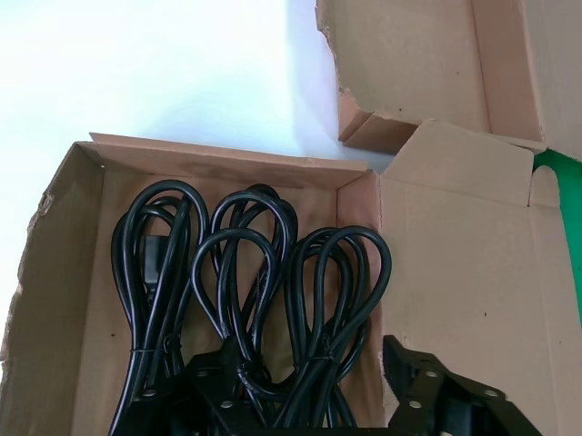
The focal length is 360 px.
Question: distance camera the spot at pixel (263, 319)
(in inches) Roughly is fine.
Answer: 9 inches.

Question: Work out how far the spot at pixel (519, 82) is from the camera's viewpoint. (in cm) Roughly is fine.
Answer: 34 centimetres.

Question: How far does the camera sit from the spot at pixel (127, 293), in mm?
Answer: 209 millimetres.

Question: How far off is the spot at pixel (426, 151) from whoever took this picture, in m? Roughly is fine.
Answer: 0.26 metres.

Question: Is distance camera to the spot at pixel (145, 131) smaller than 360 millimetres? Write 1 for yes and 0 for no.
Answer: 1

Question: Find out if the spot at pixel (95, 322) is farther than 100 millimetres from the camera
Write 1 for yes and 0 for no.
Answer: 1

